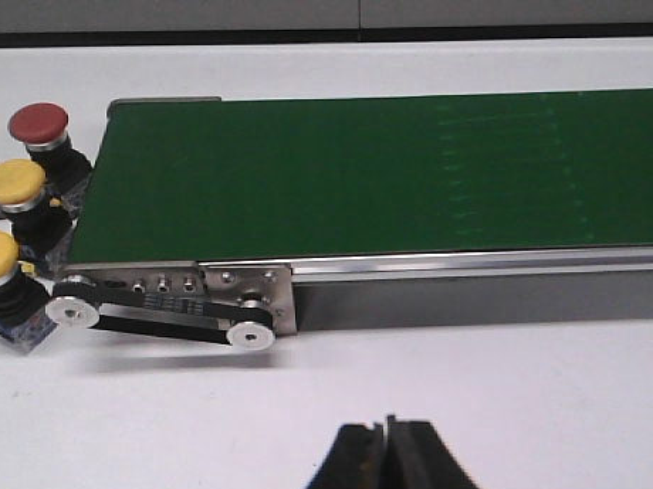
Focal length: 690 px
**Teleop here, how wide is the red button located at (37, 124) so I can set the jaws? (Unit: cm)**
3.8

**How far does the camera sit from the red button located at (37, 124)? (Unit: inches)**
18.4

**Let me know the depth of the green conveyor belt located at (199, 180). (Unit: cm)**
44.0

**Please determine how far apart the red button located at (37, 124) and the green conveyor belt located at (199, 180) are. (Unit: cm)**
12.4

